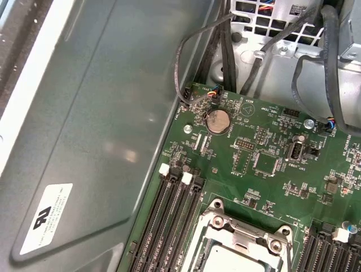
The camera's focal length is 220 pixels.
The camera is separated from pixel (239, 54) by 170 mm.
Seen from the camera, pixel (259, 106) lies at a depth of 152 mm.
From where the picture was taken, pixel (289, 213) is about 142 mm away.
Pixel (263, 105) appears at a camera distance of 151 mm.
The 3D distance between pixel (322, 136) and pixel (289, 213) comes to 54 mm.
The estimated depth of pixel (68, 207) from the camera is 95 mm.
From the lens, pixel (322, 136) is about 142 mm away.
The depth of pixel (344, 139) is 141 mm.
